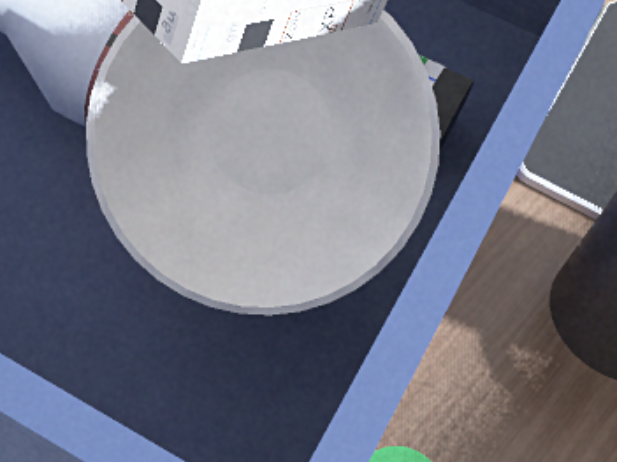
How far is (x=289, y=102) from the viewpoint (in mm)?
443

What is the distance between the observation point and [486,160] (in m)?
0.269

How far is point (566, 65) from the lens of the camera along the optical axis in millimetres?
290

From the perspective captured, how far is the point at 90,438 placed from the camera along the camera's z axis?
0.707 feet

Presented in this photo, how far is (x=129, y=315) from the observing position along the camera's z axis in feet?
1.545

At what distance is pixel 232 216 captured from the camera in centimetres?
45.0

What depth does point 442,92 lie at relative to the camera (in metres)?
0.509

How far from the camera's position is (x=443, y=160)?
0.543 m
